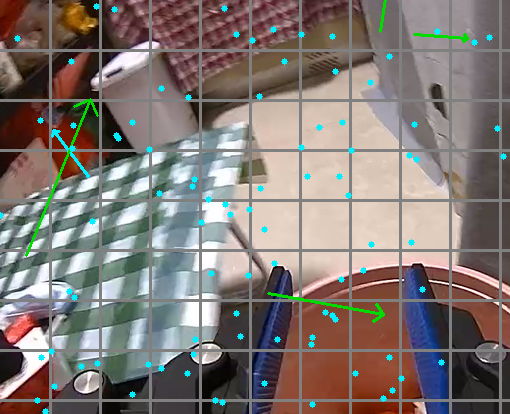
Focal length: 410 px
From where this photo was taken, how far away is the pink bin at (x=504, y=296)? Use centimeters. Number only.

24.0

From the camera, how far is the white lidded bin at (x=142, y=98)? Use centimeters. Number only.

108.8

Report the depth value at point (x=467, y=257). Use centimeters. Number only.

38.5

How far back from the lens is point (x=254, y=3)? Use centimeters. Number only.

110.3

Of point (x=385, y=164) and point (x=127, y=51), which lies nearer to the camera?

point (x=385, y=164)

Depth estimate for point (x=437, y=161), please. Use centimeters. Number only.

73.9

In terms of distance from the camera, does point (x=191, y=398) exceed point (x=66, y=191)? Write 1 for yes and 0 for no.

0

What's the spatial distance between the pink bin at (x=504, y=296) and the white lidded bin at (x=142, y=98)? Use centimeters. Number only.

104.9

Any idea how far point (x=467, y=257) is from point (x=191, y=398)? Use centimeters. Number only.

39.6

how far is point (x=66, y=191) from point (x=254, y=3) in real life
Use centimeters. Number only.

82.3

